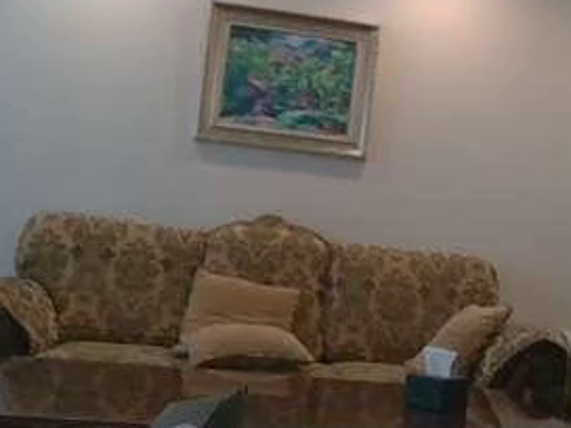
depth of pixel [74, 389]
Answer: 6.8 feet
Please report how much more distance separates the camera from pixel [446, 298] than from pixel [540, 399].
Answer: 2.2 feet
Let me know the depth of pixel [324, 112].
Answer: 13.3 feet
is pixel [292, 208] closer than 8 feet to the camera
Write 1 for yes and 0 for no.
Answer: 0
